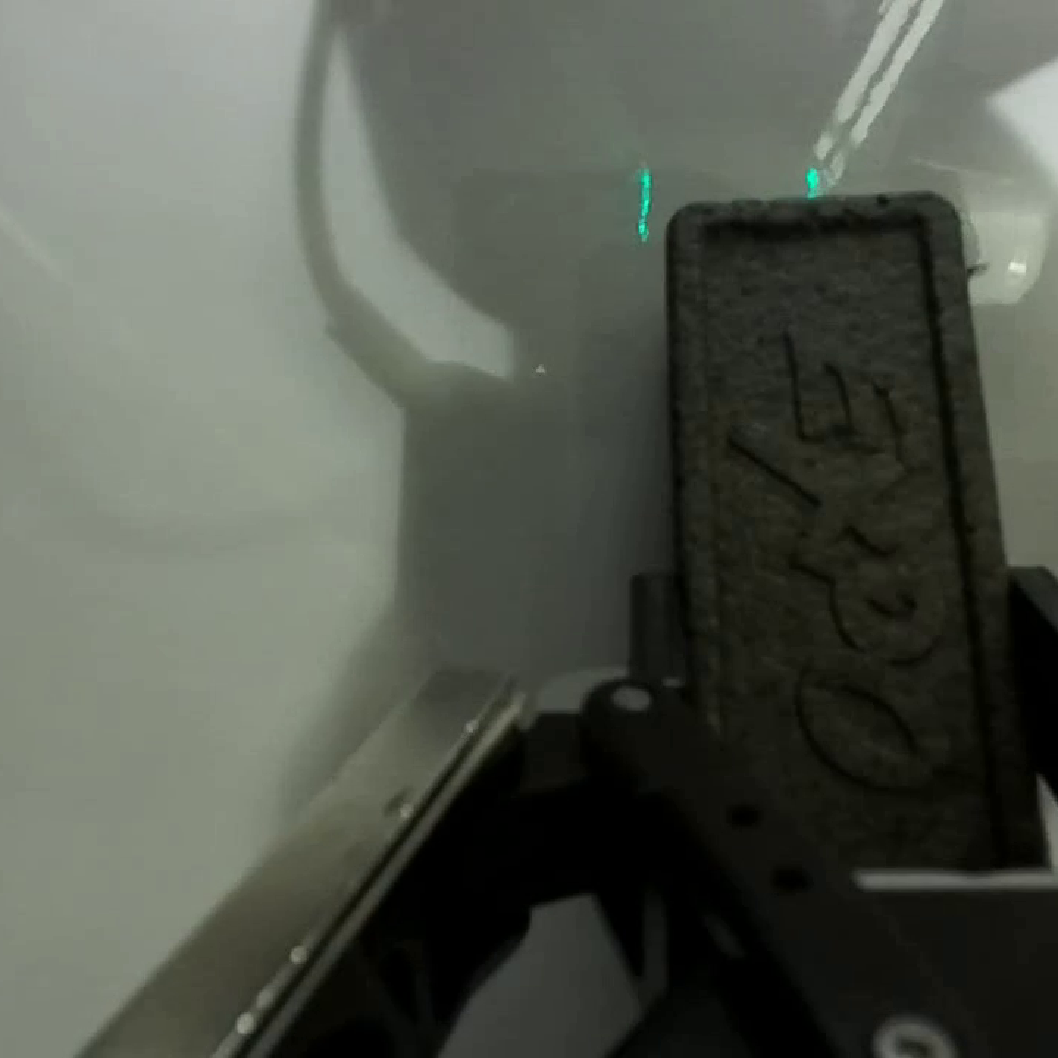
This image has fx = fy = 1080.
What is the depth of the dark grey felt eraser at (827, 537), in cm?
15.9
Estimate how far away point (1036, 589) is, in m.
0.155
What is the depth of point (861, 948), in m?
0.077
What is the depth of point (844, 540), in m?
0.162
